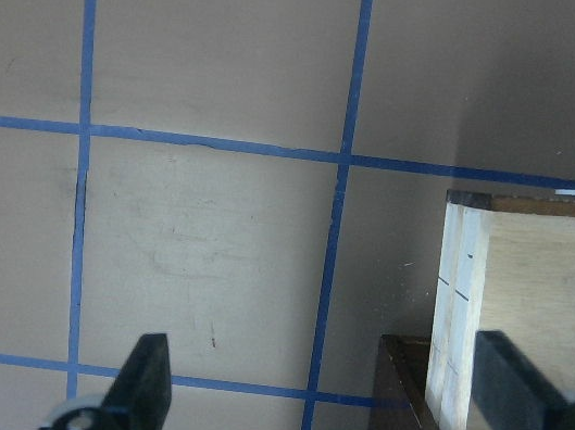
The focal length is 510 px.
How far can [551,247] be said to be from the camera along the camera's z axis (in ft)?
1.16

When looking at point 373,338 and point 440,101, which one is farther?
point 373,338

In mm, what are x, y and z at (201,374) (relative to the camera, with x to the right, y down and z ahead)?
(-84, 156, 498)

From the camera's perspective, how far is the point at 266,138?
46.0 centimetres

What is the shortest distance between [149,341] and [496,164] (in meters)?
0.41

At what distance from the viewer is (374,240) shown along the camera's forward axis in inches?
18.69

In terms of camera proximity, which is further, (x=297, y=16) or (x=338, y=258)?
(x=338, y=258)

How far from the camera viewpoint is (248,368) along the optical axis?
49.7cm

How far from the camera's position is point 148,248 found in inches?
18.81

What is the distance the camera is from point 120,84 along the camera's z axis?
453 millimetres

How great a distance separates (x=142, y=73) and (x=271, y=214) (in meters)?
0.17

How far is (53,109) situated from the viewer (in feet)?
1.50

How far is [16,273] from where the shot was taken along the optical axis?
1.585 ft

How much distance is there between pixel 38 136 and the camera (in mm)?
461

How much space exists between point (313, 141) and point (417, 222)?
122 millimetres

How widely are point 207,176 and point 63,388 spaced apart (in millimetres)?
258

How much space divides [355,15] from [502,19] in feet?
0.42

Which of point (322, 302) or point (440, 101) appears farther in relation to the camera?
point (322, 302)

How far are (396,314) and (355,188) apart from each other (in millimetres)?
128

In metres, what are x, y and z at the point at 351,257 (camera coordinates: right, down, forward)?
(0.060, 0.040, 0.477)

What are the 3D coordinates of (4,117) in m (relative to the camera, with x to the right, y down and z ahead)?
(-0.257, -0.088, 0.459)
